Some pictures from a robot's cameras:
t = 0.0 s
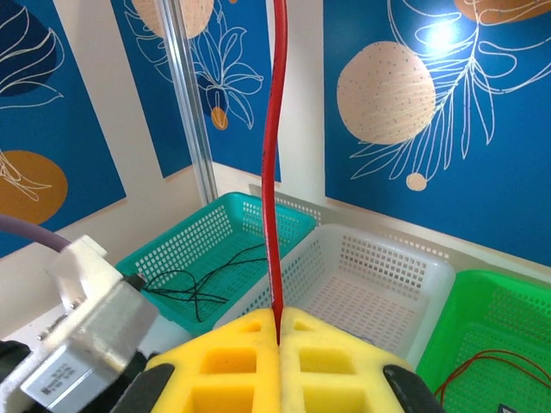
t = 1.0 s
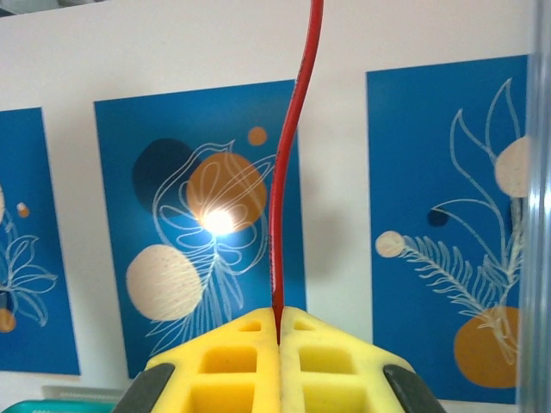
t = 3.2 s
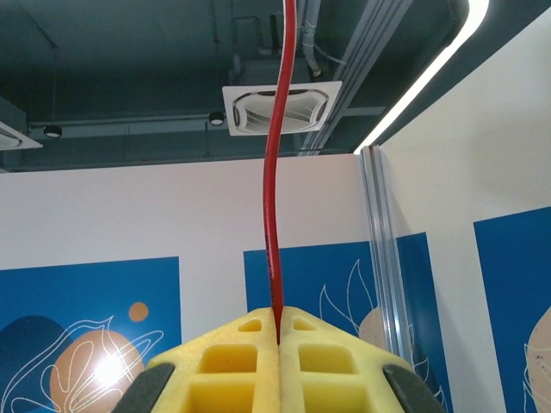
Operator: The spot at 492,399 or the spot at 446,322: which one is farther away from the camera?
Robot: the spot at 446,322
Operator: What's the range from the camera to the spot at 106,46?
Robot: ~2620 millimeters
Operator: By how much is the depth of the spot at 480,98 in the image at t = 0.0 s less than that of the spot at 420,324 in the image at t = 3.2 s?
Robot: 109 millimeters
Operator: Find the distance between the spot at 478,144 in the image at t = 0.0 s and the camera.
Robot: ~499 millimeters
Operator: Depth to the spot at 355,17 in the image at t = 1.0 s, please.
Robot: ~576 millimeters
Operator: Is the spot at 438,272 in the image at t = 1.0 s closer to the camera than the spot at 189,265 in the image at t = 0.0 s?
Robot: yes
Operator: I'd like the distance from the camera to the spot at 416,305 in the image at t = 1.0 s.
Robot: ~624 millimeters
